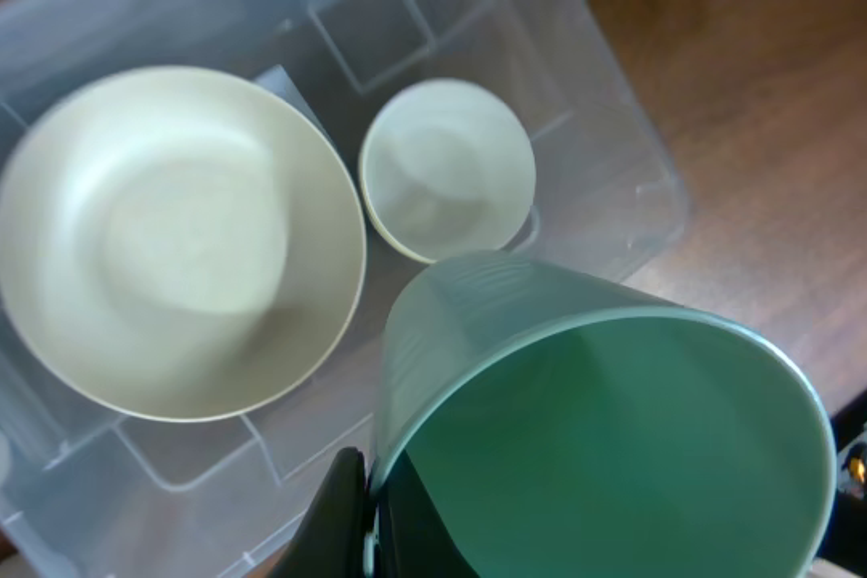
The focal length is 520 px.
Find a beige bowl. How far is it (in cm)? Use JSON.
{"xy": [177, 223], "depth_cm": 34.0}
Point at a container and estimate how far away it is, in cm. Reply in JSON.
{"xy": [135, 496], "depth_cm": 36.5}
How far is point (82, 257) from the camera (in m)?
0.319
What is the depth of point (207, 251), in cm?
34.6
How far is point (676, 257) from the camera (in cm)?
46.1
